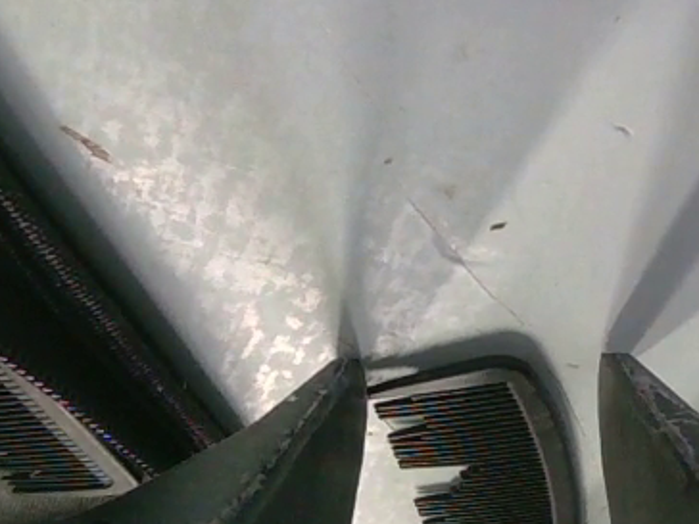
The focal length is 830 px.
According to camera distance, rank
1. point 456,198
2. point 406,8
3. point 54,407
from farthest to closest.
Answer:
point 54,407 → point 456,198 → point 406,8

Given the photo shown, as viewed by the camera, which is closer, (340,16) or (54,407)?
(340,16)

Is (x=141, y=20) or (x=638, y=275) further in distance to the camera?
(x=638, y=275)

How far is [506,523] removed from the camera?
18.7 centimetres

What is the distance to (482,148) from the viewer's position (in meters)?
0.11

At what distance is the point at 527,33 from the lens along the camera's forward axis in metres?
0.10

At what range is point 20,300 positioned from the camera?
12.5 cm

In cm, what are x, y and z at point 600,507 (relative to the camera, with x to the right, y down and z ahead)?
(5.9, 5.8, 18.7)

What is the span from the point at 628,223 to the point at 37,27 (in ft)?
0.28

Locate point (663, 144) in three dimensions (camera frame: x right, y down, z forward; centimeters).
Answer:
(4.5, -1.7, 11.2)

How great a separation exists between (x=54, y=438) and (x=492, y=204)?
8.6cm

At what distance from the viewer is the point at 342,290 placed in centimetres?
13.7

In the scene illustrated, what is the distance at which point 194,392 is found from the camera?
15.7 centimetres

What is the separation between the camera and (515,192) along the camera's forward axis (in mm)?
120

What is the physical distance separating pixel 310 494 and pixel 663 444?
4.5 centimetres

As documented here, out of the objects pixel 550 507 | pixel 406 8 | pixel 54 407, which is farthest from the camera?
pixel 550 507

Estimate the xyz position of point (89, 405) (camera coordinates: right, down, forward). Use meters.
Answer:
(-0.041, 0.023, 0.142)

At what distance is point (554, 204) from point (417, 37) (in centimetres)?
3.4

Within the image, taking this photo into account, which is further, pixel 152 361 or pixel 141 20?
pixel 152 361

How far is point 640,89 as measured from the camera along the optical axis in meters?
0.11

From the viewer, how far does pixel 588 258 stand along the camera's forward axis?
12.8 centimetres

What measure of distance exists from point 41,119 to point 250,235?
32 millimetres

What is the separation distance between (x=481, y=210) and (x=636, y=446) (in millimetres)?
41
